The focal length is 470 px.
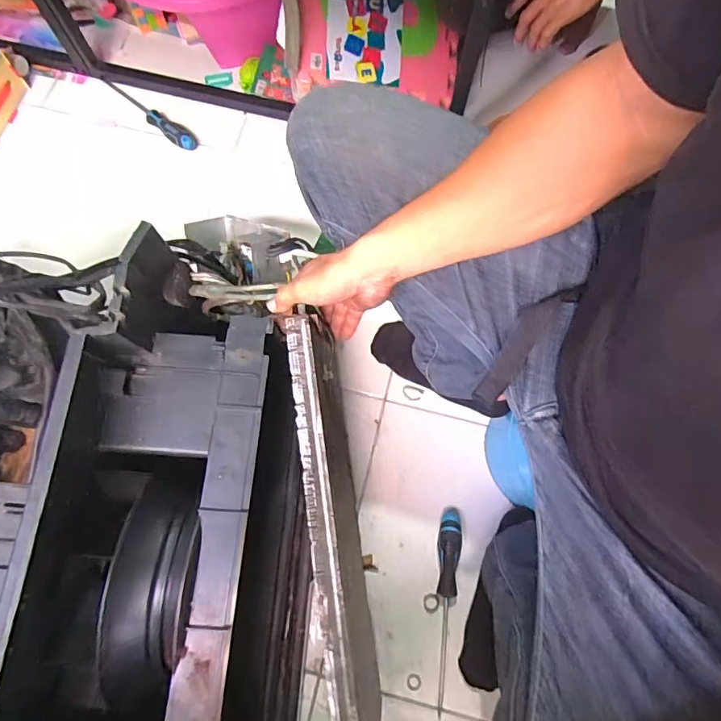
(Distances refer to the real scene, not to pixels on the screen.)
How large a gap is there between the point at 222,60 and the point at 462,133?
0.72 meters

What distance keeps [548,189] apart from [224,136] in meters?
0.76

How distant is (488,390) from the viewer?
0.46 metres

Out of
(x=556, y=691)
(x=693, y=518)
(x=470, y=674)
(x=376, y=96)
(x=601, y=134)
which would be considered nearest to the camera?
(x=693, y=518)

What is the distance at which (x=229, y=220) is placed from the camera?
73.1cm

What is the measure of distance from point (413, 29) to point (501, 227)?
62.2cm

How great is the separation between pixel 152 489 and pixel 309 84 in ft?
2.27

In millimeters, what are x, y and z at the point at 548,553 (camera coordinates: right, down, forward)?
(174, 178, 448)

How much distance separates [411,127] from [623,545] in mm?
410

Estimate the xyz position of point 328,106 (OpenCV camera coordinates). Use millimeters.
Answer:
(-31, -248, 448)

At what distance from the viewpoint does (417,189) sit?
44.5cm

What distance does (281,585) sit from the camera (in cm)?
69.3

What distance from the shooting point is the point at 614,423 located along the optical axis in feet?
1.09

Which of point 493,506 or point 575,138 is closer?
point 575,138

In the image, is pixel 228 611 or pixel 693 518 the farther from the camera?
pixel 228 611

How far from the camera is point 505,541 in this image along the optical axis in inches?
25.23

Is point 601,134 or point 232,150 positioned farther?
point 232,150

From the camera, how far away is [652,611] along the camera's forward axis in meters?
0.37

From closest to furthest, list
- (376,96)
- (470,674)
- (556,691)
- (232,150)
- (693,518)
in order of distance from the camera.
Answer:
(693,518) < (556,691) < (376,96) < (470,674) < (232,150)

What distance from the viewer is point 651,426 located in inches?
11.26

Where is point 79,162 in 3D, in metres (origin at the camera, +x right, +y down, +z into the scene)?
(-0.543, -0.384, 0.903)

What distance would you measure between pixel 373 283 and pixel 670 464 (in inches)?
11.08

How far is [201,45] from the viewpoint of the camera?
0.95 meters
